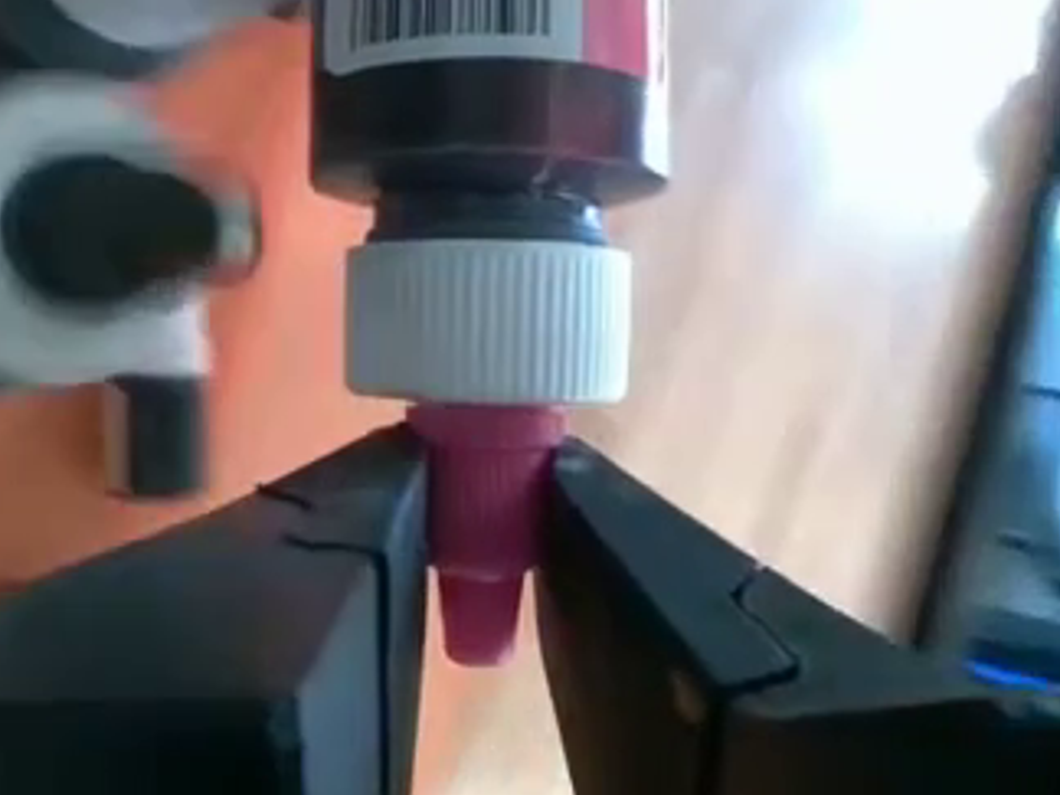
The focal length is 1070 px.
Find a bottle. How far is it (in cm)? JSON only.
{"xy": [485, 96], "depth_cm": 8.8}
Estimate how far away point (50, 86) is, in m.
0.127
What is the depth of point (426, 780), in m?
0.266
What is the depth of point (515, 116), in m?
0.088
